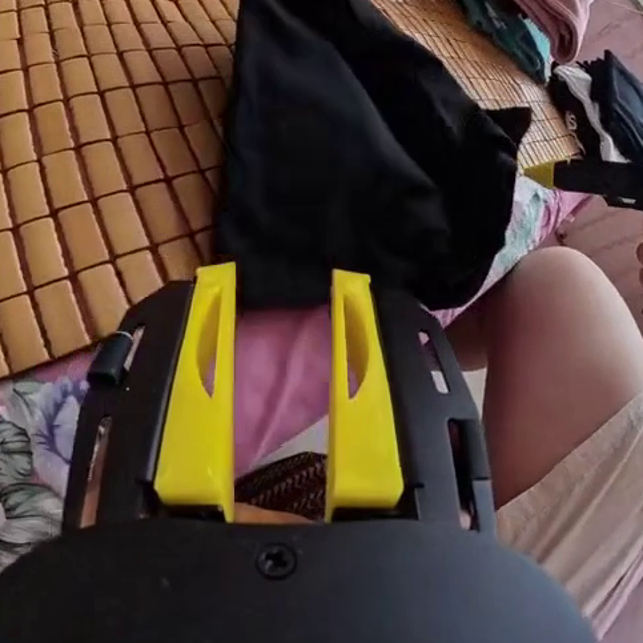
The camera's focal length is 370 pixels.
Is the spot at (478, 65) more than 100 centimetres from where the picture was taken? True or false?
False
Report the point-to-point distance between the spot at (100, 288) and the spot at (494, 425). Reply in plain English.
My estimate is 44.1 centimetres.
Between the spot at (494, 425) and the spot at (151, 228), which is further from where the shot was taken? Reply in plain English.
The more distant is the spot at (494, 425).
Quick one: depth of the spot at (262, 277)? Reply in plain English.
25.9 centimetres or so.
please estimate depth for the spot at (228, 81)
Reply in plain English.
It's 28.7 centimetres away.
camera to the spot at (625, 276) distance pls
Reply in plain English.
Roughly 167.2 centimetres from the viewpoint.
